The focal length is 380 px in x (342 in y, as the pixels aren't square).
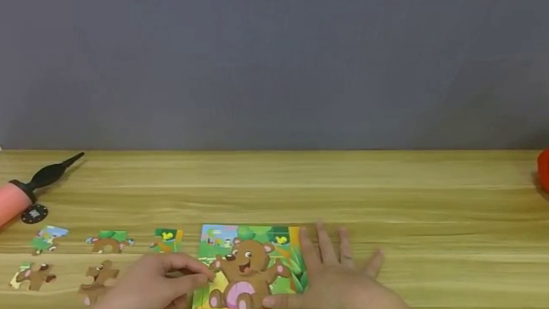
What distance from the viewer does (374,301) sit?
0.395m

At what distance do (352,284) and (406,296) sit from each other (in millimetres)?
103

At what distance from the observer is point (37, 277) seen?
0.472 m

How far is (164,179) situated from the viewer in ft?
2.013

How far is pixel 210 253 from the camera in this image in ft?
1.697

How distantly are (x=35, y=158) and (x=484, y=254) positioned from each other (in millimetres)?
726

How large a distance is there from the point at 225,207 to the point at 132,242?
14.7 cm

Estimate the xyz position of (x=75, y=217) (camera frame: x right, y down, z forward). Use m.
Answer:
(-0.303, 0.106, 0.552)

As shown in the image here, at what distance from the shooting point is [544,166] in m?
0.622

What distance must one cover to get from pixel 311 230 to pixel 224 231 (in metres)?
0.125

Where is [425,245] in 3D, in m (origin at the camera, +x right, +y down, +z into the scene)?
(0.208, 0.140, 0.546)

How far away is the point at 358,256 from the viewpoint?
0.528m

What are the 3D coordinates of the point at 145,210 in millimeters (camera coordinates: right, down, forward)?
(-200, 96, 570)

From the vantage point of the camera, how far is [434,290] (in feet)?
1.619

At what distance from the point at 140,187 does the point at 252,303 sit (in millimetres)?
274

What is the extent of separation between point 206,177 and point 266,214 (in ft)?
0.405

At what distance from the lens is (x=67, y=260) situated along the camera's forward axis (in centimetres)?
49.5

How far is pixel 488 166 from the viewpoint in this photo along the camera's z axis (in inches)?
26.47
